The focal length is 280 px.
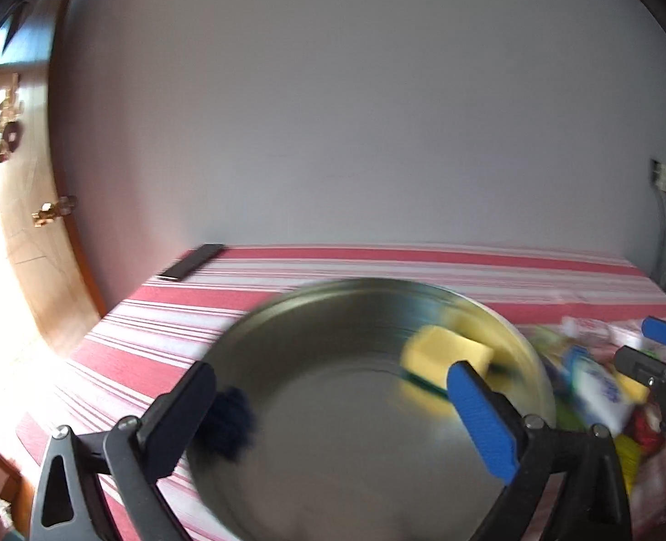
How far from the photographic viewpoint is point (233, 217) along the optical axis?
53.5cm

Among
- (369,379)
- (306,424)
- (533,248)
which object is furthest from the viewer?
(533,248)

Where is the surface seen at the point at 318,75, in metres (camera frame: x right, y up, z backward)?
(-0.024, 0.331, -0.388)

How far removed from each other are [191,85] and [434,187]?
1.681 ft

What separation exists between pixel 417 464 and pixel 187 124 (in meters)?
0.635

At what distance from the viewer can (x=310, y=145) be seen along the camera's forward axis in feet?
1.473

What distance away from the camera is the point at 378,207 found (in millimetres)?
479

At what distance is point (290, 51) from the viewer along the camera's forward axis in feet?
1.218

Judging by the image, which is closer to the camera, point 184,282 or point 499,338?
point 499,338

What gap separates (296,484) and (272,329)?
0.424 feet

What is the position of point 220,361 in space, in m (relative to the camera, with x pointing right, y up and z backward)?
(-0.084, -0.067, -0.188)

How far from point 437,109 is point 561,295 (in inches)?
13.43

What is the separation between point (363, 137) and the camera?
42.8cm

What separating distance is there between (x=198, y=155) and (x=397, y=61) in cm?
41.4

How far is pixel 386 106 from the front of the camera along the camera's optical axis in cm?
39.5

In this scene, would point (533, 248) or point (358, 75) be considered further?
point (533, 248)

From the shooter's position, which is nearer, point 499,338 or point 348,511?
point 348,511

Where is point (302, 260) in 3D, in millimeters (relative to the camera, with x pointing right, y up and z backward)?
(-48, 16, -442)

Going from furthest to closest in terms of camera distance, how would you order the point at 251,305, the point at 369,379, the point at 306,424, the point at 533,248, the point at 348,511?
the point at 533,248
the point at 251,305
the point at 369,379
the point at 306,424
the point at 348,511

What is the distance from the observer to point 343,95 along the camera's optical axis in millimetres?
399

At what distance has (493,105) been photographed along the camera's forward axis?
0.352 metres

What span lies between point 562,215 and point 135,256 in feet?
3.346

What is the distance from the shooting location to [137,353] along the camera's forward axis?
0.824 feet
